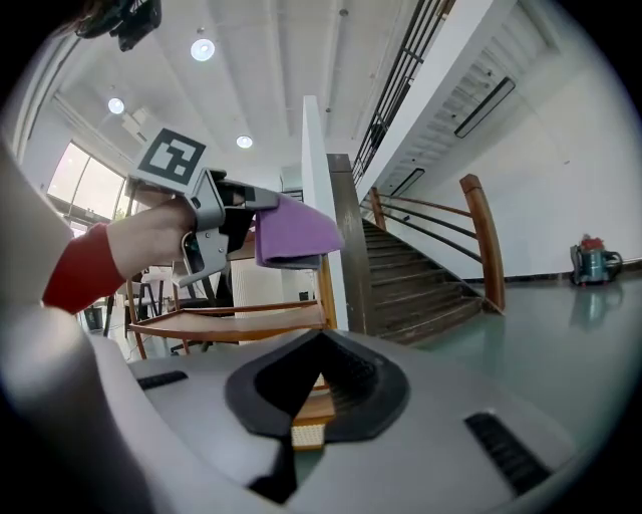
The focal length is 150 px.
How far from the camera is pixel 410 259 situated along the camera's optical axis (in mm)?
1776

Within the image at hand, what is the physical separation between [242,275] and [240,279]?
2.4 cm

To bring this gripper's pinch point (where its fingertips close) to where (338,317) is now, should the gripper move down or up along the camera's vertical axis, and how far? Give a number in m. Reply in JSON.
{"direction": "down", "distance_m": 0.236}

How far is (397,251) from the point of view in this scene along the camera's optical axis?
1934 mm

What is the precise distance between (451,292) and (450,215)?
2.011 m

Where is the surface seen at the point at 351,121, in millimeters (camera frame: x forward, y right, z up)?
(4338, 1049, 4833)

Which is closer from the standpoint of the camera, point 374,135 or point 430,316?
point 430,316

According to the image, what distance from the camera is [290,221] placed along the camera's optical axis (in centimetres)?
21.6

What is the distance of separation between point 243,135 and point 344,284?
6.147m

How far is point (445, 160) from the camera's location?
6.874 feet

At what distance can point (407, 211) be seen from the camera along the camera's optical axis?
2081 millimetres

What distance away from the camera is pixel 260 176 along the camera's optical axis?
5010mm

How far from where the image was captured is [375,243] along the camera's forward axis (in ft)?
7.178

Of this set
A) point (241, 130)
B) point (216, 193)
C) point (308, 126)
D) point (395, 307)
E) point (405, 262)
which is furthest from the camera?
point (241, 130)

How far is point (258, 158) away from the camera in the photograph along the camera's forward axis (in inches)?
191.19

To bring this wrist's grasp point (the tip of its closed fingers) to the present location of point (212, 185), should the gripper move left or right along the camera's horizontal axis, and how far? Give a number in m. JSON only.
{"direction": "left", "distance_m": 0.112}

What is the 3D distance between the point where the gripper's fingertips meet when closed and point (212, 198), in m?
0.163

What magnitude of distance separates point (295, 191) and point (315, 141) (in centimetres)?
451.9

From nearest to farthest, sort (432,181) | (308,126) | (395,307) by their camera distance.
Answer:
1. (308,126)
2. (395,307)
3. (432,181)

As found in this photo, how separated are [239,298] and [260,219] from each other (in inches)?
25.28

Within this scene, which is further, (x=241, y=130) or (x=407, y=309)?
(x=241, y=130)

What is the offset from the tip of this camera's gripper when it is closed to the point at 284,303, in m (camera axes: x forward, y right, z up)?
(0.432, -0.134, -0.122)

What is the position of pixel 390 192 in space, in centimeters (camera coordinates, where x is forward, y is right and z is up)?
(352.2, 175.1, 164.6)

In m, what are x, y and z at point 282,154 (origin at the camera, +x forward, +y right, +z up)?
(5.005, -1.514, 3.878)

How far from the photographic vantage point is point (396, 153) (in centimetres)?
198.5

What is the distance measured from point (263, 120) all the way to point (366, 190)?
419.3 cm
